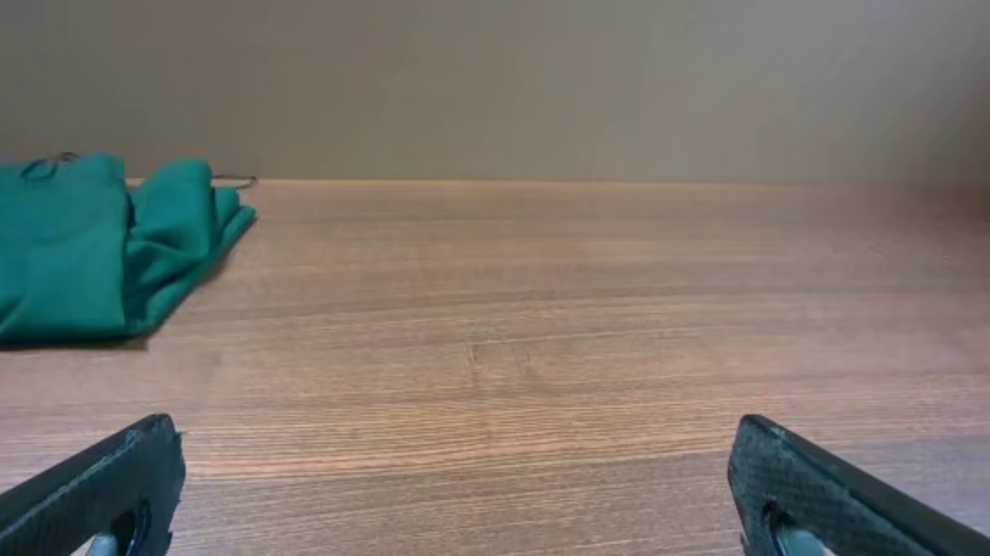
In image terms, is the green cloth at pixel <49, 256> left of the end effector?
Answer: yes
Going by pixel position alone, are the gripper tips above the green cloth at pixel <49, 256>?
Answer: no
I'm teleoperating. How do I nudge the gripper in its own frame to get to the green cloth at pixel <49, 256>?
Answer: 27.8 cm to the left, then 10.3 cm down, then 26.6 cm forward
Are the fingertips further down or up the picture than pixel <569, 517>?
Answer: up
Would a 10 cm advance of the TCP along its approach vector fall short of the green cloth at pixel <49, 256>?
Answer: yes
